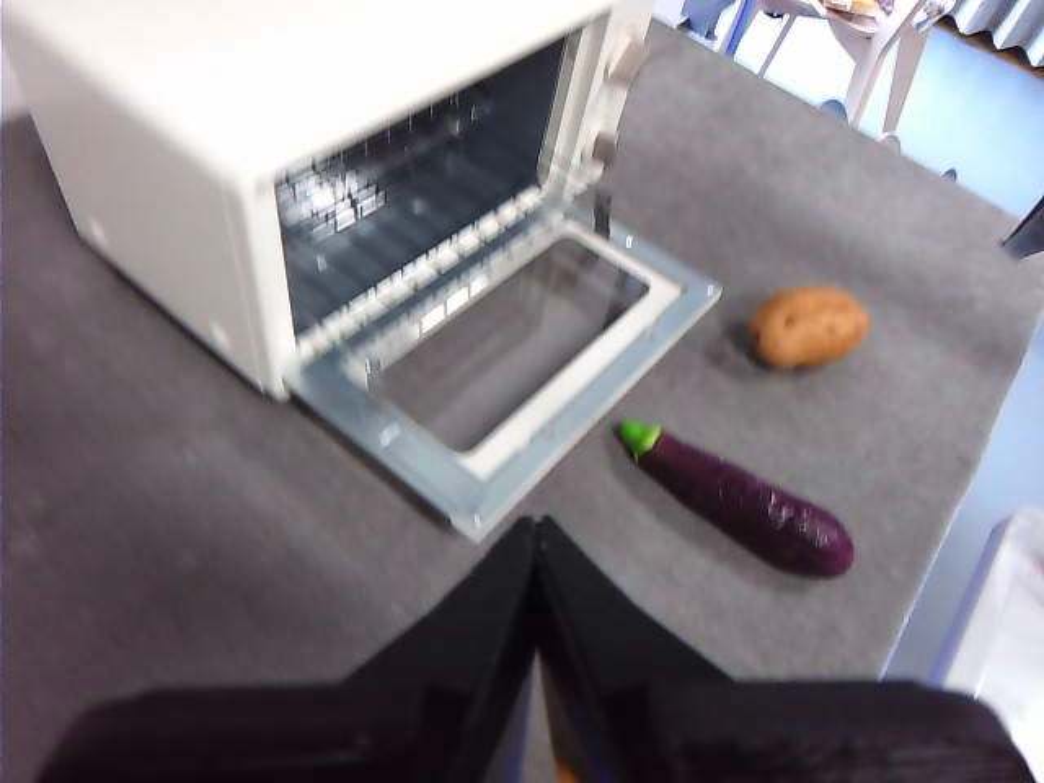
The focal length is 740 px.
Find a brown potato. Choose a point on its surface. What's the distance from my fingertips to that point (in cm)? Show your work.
Where the fingertips would meet: pixel (539, 570), depth ≈ 12.3 cm
Brown potato: pixel (809, 327), depth ≈ 56.0 cm
Ahead = object depth - fingertip depth = 56.0 - 12.3 = 43.7 cm
Right of the fingertips ≈ 20.7 cm
Down from the fingertips ≈ -7.9 cm
Straight-line distance = sqrt(ahead^2 + right^2 + down^2) = sqrt(43.7^2 + 20.7^2 + (-7.9)^2) = 49.0 cm
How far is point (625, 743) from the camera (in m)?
0.06
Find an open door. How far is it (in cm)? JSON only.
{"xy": [532, 366], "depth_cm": 55.6}
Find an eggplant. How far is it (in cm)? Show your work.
Pixel: (744, 499)
Edge pixels: (627, 451), (850, 563)
Size in the image = sqrt((850 - 627)^2 + (563 - 451)^2) = 250 px
True size ≈ 15.7 cm
Depth = focal length * true size / size in the image = 740 * 15.7 / 250 = 46.5 cm
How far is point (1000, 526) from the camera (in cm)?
55.3
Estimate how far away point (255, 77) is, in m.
0.37
